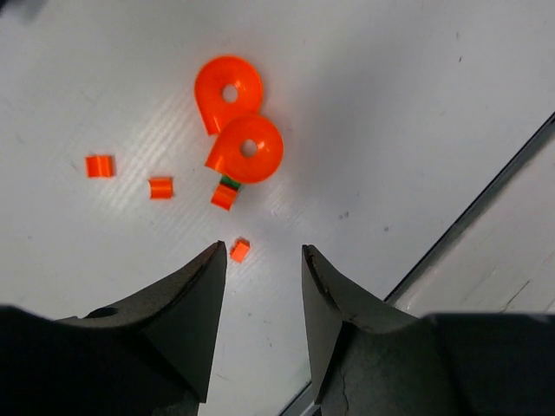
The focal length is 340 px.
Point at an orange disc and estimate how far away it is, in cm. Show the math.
Pixel: (224, 71)
Edges: (197, 104), (257, 75)
Span in pixels = sqrt((257 - 197)^2 + (104 - 75)^2) = 67 px
Actual span ≈ 4.6 cm
Depth = focal length * actual span / span in pixels = 340 * 4.6 / 67 = 23.3 cm
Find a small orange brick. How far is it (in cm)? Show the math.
Pixel: (241, 246)
Edges: (234, 260), (245, 239)
Span in pixels = sqrt((245 - 234)^2 + (260 - 239)^2) = 24 px
Actual span ≈ 2.0 cm
Depth = focal length * actual span / span in pixels = 340 * 2.0 / 24 = 28.3 cm
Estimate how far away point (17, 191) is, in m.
0.251
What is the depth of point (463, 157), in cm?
28.5
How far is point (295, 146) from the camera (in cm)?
26.7
